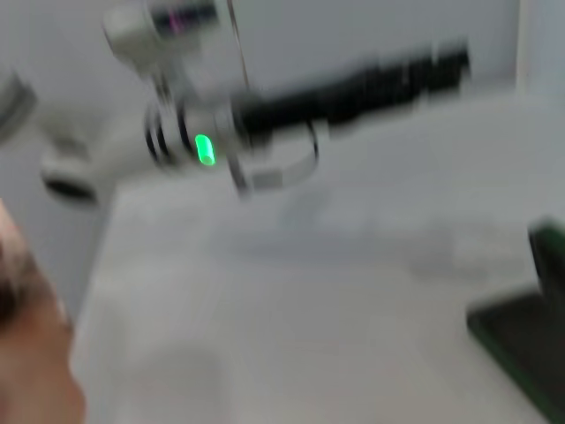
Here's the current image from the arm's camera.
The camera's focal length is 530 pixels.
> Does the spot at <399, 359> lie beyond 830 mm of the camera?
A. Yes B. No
B. No
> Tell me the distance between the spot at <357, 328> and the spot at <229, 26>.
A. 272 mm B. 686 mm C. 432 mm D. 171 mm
C. 432 mm
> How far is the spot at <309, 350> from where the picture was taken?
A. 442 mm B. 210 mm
A. 442 mm
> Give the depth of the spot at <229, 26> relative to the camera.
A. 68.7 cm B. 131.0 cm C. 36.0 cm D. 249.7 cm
A. 68.7 cm
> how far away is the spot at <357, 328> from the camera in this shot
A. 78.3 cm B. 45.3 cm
B. 45.3 cm
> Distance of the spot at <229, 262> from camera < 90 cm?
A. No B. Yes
B. Yes
